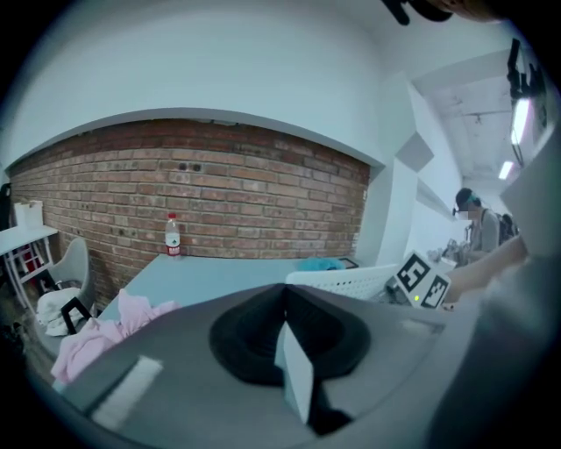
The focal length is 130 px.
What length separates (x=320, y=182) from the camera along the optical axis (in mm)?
736

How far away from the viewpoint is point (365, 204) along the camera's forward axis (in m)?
0.88

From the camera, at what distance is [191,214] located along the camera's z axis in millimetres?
566

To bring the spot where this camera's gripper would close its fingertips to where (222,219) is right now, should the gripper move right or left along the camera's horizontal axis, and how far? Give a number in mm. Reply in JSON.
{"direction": "left", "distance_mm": 300}

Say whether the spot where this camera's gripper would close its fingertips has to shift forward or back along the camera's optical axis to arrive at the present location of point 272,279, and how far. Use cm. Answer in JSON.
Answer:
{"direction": "forward", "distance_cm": 43.3}

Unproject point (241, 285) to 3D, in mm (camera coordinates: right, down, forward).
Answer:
(-157, 261, 471)

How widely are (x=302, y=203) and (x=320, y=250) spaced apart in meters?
0.33

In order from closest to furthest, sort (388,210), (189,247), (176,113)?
(176,113) < (189,247) < (388,210)

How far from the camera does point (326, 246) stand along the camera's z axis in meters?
0.83

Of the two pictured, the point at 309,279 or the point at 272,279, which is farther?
the point at 272,279

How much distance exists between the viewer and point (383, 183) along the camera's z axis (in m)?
0.73

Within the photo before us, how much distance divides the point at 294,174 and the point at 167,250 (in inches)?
28.43

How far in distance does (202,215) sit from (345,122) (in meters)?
0.87

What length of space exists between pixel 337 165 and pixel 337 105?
1.124 ft

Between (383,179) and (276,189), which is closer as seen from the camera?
(276,189)

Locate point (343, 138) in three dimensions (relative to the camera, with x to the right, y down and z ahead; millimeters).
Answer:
(312, -410, 578)

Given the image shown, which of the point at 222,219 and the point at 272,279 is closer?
the point at 272,279

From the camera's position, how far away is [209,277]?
1.564 ft

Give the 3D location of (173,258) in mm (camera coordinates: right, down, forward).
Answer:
(-497, 184, 498)

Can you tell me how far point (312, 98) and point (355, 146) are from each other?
33.3cm

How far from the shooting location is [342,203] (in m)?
0.81

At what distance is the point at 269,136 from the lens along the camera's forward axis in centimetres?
60.7

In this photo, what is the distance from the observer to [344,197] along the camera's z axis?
0.81 m

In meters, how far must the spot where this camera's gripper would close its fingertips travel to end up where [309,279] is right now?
0.14

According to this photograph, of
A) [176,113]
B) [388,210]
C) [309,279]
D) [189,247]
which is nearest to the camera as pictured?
[309,279]

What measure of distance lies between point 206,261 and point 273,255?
0.35m

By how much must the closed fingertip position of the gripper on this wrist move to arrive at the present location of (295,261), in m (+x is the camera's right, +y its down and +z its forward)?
(0.073, 0.197, 0.627)
